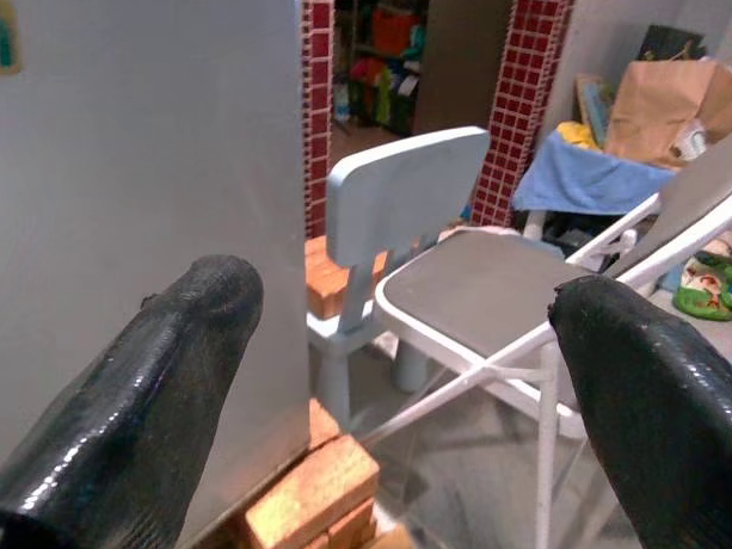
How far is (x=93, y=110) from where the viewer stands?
0.332 meters

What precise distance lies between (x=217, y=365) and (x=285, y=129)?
426 mm

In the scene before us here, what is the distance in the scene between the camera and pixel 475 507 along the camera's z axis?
2.868 ft

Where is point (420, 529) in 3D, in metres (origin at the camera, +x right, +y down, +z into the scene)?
(0.096, 0.446, 0.841)

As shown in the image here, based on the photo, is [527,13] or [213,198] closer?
[213,198]

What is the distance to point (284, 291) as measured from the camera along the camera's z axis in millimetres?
562

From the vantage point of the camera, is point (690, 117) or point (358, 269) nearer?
point (358, 269)

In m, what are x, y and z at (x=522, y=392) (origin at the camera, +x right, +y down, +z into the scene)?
(0.205, 0.154, 0.630)

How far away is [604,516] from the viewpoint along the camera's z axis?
86.9 centimetres

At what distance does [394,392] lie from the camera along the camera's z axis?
108.0cm

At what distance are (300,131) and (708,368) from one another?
466 millimetres

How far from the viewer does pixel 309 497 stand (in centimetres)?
69.2

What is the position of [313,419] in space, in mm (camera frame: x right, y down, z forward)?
(-85, 234, 776)

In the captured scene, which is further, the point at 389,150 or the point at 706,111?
the point at 706,111

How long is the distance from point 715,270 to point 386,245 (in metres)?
1.101

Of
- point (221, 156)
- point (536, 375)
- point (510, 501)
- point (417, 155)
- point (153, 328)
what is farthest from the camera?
point (510, 501)

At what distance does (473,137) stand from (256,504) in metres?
0.664

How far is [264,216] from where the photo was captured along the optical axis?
494 mm

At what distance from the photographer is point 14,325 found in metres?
0.349

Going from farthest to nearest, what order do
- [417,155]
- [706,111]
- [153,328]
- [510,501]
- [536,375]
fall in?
[706,111]
[510,501]
[417,155]
[536,375]
[153,328]

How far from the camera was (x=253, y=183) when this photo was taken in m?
0.467

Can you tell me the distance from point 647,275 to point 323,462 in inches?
20.53

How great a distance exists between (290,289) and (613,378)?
1.659 feet
